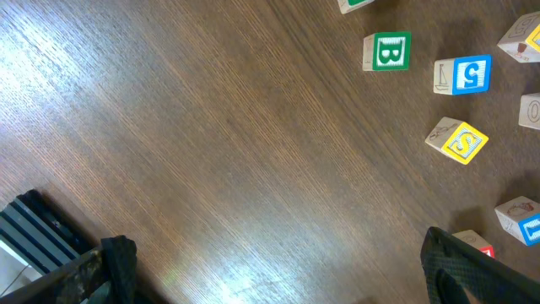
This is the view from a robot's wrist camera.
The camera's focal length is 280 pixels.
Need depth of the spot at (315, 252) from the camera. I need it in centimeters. around 31.7 cm
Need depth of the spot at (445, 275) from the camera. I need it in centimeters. around 7.8 cm
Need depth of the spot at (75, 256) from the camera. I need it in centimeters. around 31.0 cm
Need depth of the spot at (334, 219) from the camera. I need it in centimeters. around 30.5 cm
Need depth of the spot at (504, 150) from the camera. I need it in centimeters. around 27.5 cm
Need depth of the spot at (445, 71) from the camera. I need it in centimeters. around 24.0 cm
